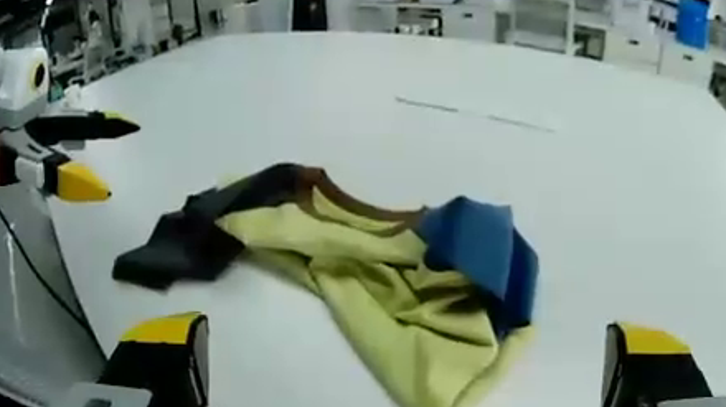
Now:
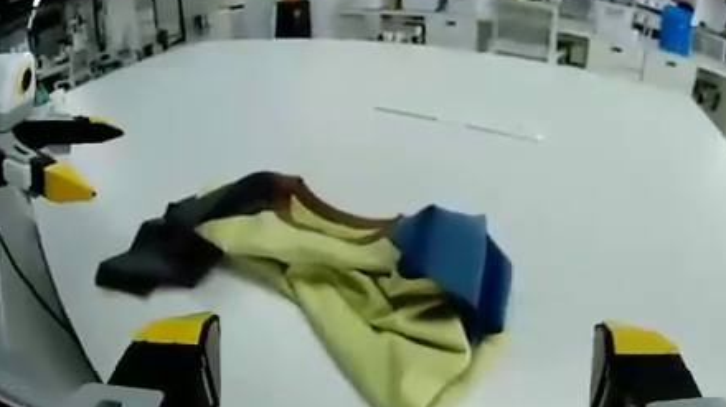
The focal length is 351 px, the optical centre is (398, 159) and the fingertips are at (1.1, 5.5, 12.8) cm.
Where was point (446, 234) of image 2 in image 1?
[473, 225]
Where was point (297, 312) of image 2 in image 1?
[321, 305]
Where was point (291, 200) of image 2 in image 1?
[313, 191]
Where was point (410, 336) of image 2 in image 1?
[436, 330]
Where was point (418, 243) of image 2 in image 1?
[444, 234]
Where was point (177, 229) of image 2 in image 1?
[197, 222]
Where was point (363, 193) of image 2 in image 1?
[383, 183]
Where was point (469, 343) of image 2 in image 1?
[496, 336]
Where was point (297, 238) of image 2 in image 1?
[320, 230]
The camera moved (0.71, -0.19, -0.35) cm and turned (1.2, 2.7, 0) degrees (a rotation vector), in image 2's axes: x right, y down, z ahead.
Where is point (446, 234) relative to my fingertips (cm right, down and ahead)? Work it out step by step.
Same point in image 1: (473, 225)
Lens distortion: too large to triangulate
Estimated depth: about 22.4 cm
Right of the camera = (x - centre x) * depth / focal length = (446 - 398) * 22.4 / 351 = 3.1 cm
Down from the camera = (y - centre y) * depth / focal length = (234 - 159) * 22.4 / 351 = 4.8 cm
Offset = (right, down, depth) - fingertips = (3.1, 4.8, 22.4) - (1.1, 5.5, 12.8) = (2.0, -0.7, 9.6) cm
Between the fingers? no
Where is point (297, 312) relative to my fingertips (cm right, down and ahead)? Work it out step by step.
Same point in image 1: (321, 305)
Lens distortion: too large to triangulate
Estimated depth: about 24.5 cm
Right of the camera: about -7.8 cm
Down from the camera: about 11.8 cm
Offset = (right, down, depth) - fingertips = (-7.8, 11.8, 24.5) - (1.1, 5.5, 12.8) = (-8.9, 6.3, 11.7) cm
Between the fingers? no
